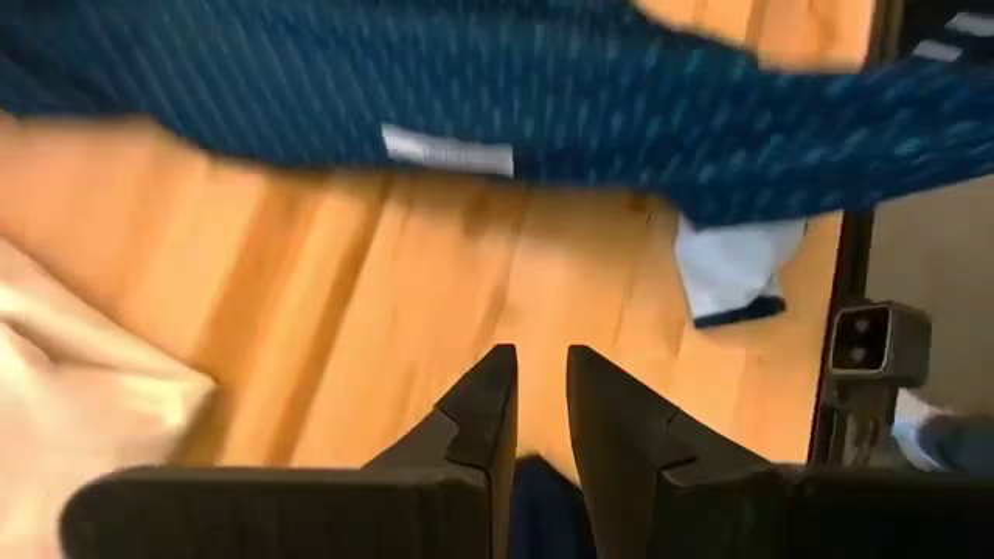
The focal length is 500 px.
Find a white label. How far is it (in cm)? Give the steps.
Location: (426, 149)
Opposite edges: (385, 141), (513, 163)
Apparent span = sqrt((513 - 385)^2 + (163 - 141)^2) = 130 px
Actual span ≈ 8.9 cm
Depth = focal length * actual span / apparent span = 500 * 8.9 / 130 = 34.2 cm
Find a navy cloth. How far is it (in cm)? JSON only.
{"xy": [129, 48], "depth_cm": 34.4}
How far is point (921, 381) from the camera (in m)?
0.283
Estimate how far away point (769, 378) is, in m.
0.334
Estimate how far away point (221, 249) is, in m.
0.343
